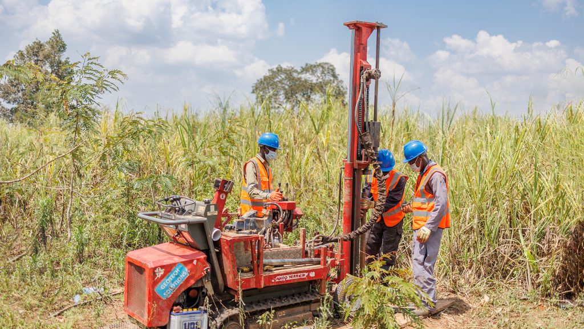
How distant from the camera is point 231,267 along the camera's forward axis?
4.54 metres

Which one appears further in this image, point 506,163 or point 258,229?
point 506,163

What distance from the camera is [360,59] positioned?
5.45 meters

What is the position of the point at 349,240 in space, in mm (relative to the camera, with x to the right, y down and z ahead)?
(665, 868, 5570)

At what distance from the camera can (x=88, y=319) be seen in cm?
536

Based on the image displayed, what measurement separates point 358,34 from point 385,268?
3.16 m

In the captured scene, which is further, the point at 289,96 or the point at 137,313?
the point at 289,96

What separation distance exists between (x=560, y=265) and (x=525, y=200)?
95 cm

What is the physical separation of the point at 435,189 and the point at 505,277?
2103mm

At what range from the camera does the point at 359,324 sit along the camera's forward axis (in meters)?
4.37

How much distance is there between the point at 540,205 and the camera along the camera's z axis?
6.32 m

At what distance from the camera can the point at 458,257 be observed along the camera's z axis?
6633 mm

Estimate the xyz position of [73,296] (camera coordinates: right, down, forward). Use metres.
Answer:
(-2.72, 1.64, 6.03)

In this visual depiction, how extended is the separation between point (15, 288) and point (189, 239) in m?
3.02

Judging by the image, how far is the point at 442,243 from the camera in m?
6.81

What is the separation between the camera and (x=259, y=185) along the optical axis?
6.09 meters

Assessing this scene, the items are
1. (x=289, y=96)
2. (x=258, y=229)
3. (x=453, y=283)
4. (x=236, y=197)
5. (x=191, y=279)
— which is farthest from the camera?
(x=289, y=96)

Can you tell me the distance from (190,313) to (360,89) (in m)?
2.92

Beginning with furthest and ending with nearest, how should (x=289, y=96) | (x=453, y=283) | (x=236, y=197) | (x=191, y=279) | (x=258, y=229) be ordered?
(x=289, y=96)
(x=236, y=197)
(x=453, y=283)
(x=258, y=229)
(x=191, y=279)

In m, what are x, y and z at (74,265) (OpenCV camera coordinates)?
(-3.06, 1.42, 6.85)

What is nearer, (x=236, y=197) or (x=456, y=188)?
(x=456, y=188)

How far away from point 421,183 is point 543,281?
2202 mm

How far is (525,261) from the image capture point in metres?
6.41
